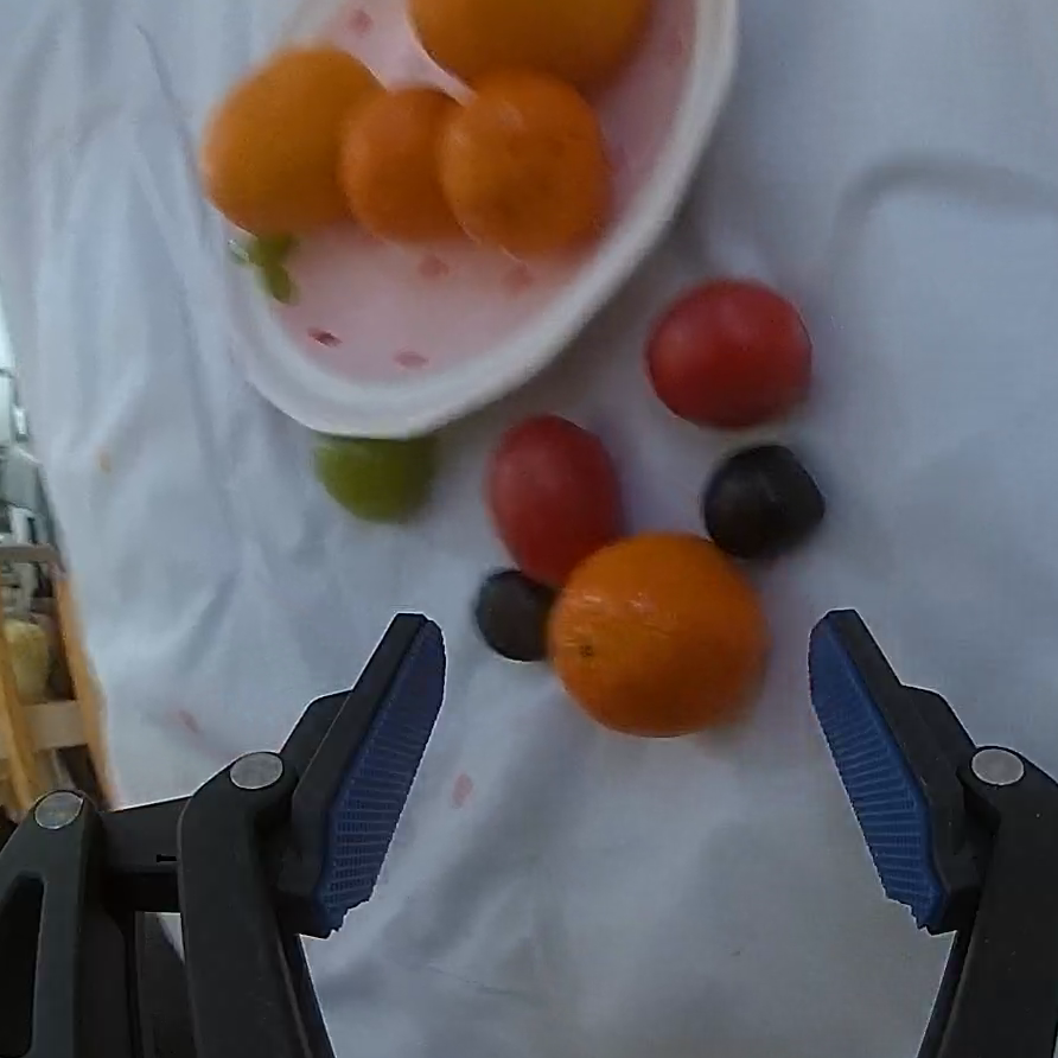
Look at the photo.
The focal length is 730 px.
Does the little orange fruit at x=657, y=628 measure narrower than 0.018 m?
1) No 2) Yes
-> 1
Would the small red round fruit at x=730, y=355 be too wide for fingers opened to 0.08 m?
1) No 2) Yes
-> 1
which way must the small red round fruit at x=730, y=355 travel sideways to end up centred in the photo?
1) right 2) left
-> 2
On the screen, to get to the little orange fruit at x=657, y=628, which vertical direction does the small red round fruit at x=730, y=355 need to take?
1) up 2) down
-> 2
